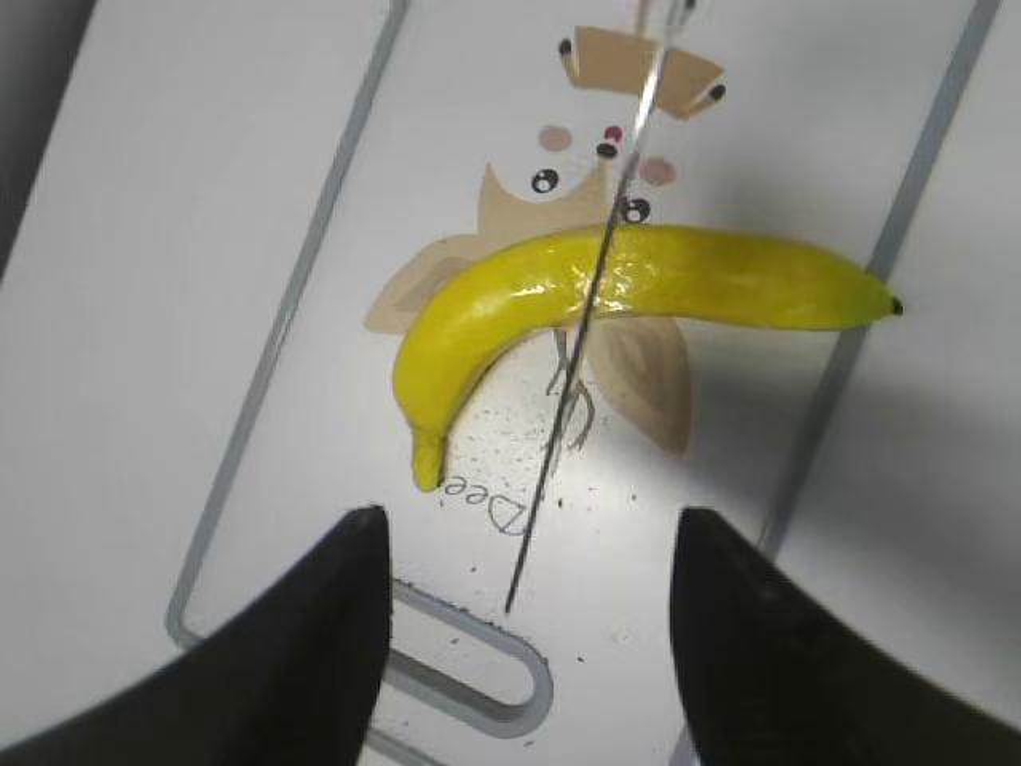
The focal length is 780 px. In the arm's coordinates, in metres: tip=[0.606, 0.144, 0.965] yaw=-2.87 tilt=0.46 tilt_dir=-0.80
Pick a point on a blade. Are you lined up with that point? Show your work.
Blade: pixel (583, 319)
Going straight down, the gripper lands at: (633, 465)
Error right in the image ≈ -0.016 m
Error up in the image ≈ 0.054 m
Image right, in the arm's axes = (cos(yaw), sin(yaw)) = (cos(-2.87), sin(-2.87)) = (-0.963, -0.268)
Image up, in the arm's axes = (-sin(yaw), cos(yaw)) = (0.268, -0.963)
Move = error right * image right + error up * image up = -0.016 * (-0.963, -0.268) + 0.054 * (0.268, -0.963) = (0.030, -0.048) m
New position = tip + move = (0.606, 0.144) + (0.030, -0.048) = (0.636, 0.096) m
Distance to move = sqrt(0.030^2 + (-0.048)^2) = 0.057 m
Lined up (within 0.02 m)? 0.057 >= 0.02, so no
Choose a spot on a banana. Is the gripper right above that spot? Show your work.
Banana: pixel (638, 280)
Going straight down, the gripper lands at: (633, 465)
Error right in the image ≈ 0.005 m
Error up in the image ≈ 0.066 m
Image right, in the arm's axes = (cos(yaw), sin(yaw)) = (cos(-2.87), sin(-2.87)) = (-0.963, -0.268)
Image up, in the arm's axes = (-sin(yaw), cos(yaw)) = (0.268, -0.963)
Move = error right * image right + error up * image up = 0.005 * (-0.963, -0.268) + 0.066 * (0.268, -0.963) = (0.013, -0.065) m
New position = tip + move = (0.606, 0.144) + (0.013, -0.065) = (0.619, 0.079) m
Distance to move = sqrt(0.013^2 + (-0.065)^2) = 0.066 m
Lined up (within 0.02 m)? 0.066 >= 0.02, so no
